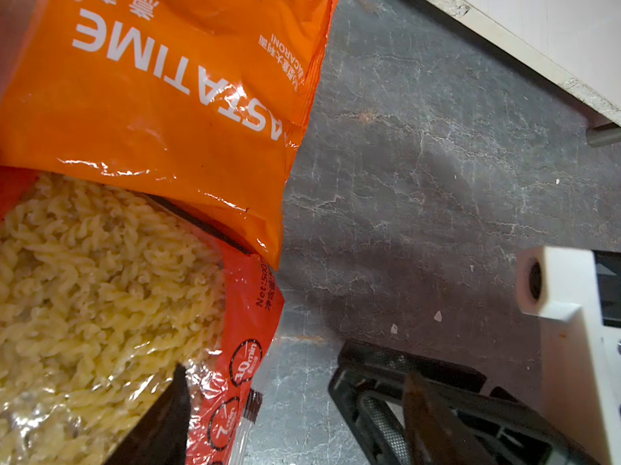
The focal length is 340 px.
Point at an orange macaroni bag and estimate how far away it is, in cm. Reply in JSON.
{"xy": [158, 98], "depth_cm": 15.9}
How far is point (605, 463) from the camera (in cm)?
12.6
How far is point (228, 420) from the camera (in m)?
0.162
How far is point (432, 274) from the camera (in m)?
0.290
